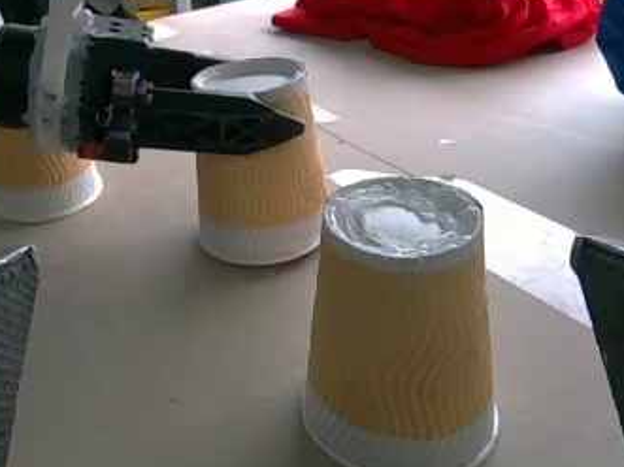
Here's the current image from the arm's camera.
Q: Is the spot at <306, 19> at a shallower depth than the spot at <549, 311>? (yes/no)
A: No
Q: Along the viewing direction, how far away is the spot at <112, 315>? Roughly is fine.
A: About 34 cm
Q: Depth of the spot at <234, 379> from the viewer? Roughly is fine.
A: About 30 cm
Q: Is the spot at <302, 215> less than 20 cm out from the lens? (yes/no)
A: No
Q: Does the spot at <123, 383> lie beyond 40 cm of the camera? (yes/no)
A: No
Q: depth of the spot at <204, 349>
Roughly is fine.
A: About 32 cm
